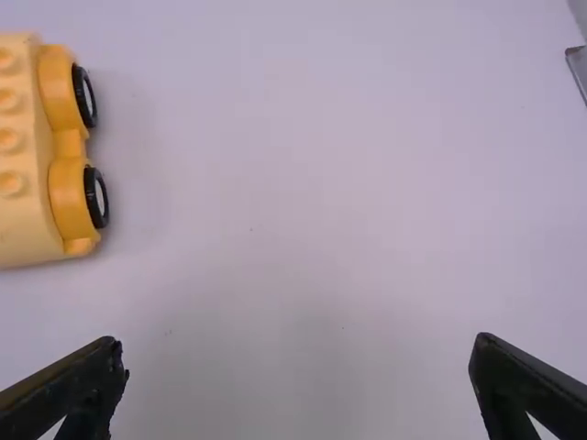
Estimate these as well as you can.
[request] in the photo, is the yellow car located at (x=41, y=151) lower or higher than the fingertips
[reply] higher
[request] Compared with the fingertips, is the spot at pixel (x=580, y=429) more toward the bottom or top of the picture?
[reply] bottom
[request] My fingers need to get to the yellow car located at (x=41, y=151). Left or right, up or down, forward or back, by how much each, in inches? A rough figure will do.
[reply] left 4 in, up 2 in and forward 2 in
